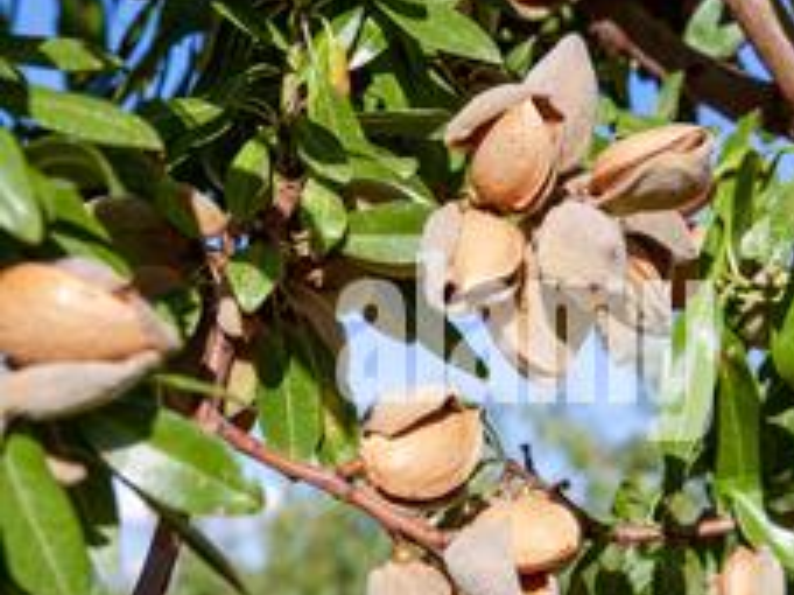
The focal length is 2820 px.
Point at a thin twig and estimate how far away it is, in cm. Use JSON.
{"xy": [442, 540], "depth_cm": 79.3}
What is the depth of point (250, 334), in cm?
82.5
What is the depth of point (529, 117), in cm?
80.1
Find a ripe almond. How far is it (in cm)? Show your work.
Location: (515, 159)
Endpoints: (494, 208), (536, 106)
Size in pixels = √((536 − 494)² + (208 − 106)²) = 110 px
Real size ≈ 3.1 cm
Depth = focal length × real size / size in pixels = 2820 × 3.1 / 110 = 79.5 cm
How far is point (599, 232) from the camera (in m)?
0.79
